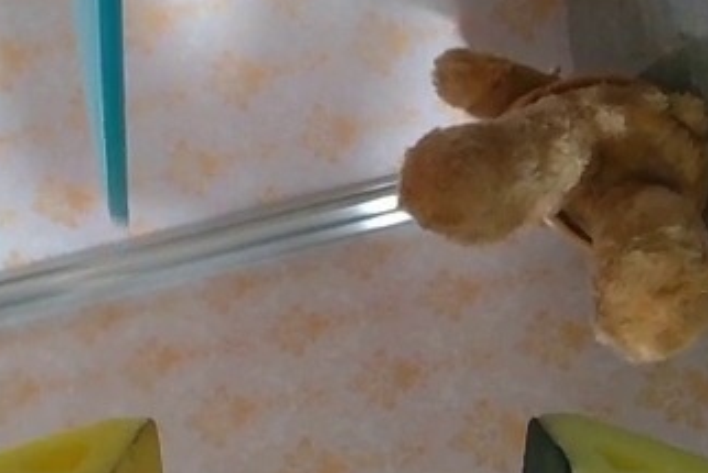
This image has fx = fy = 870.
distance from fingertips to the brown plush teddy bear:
40 cm.
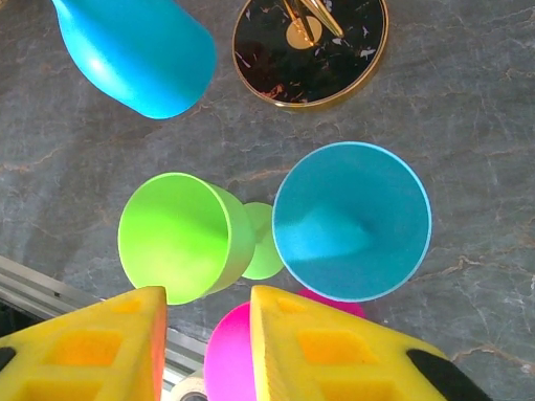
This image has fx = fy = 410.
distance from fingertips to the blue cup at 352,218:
25 cm.
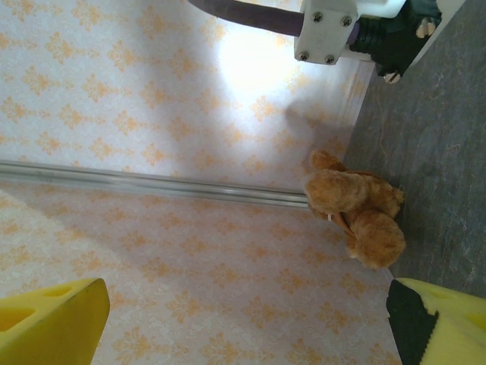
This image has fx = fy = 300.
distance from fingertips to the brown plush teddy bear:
37 cm.
